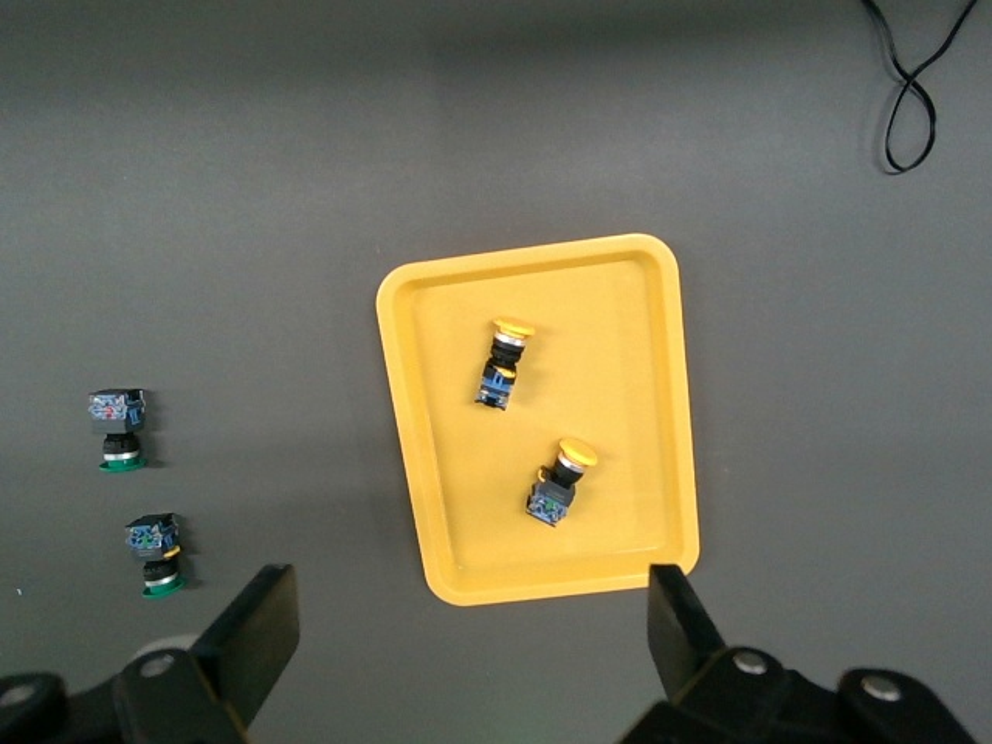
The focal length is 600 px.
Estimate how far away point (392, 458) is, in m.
0.590
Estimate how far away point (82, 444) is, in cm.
60.0
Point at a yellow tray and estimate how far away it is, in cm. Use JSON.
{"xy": [600, 371], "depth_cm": 56.1}
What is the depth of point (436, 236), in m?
0.543
